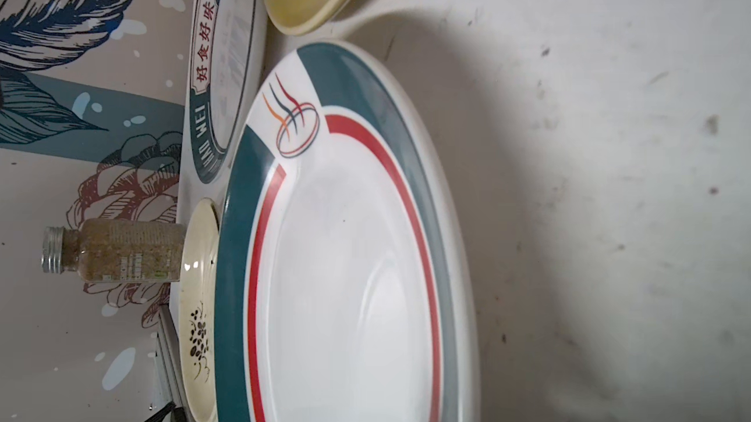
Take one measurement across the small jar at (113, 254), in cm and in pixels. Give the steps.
True span ≈ 5.9 cm
Edges: (113, 220), (113, 281)
Span in the image = 281 − 220 = 61 px
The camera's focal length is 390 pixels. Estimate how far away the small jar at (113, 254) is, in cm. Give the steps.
Distance = focal length × true span ÷ span in the image = 390 × 5.9 ÷ 61 = 37.7 cm
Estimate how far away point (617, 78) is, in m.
0.074
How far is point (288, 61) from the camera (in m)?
0.142
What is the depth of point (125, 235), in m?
0.397
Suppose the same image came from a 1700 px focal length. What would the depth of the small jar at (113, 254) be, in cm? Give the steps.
Distance = focal length × true span ÷ span in the image = 1700 × 5.9 ÷ 61 = 164.4 cm
